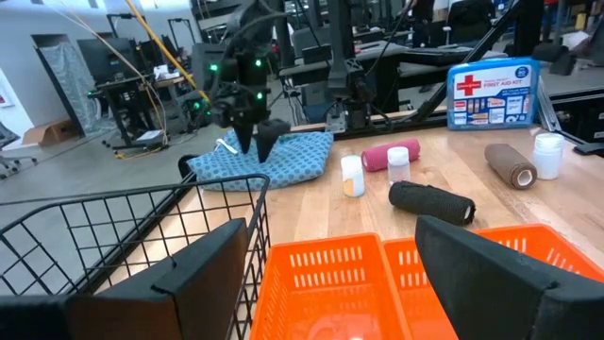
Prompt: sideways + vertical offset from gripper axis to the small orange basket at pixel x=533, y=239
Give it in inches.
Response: Shift 7.7 inches to the right and 3.7 inches down.

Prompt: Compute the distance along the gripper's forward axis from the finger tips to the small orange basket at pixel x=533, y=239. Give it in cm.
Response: About 14.1 centimeters.

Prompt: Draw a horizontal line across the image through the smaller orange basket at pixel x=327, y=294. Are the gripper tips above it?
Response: Yes.

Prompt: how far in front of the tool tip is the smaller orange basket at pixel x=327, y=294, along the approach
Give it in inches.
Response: The smaller orange basket at pixel x=327, y=294: 6.3 inches.

